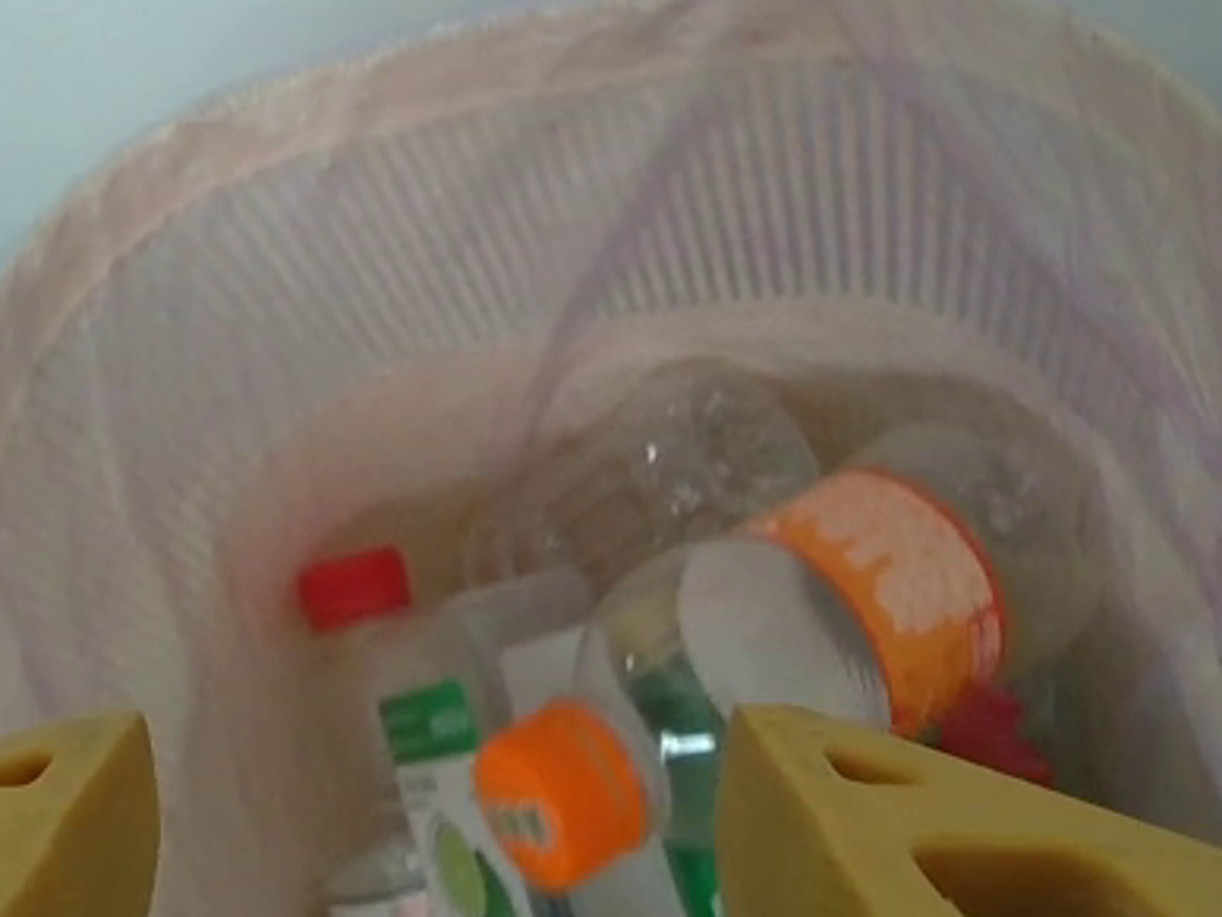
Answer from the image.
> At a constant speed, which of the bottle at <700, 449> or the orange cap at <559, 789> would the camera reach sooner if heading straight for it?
the orange cap
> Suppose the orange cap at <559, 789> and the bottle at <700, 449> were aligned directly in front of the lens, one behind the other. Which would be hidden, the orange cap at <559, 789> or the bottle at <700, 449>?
the bottle
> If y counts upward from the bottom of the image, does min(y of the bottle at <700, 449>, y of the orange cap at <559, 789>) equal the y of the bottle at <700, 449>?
no
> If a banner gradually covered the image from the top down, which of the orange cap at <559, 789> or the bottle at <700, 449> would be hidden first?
the bottle
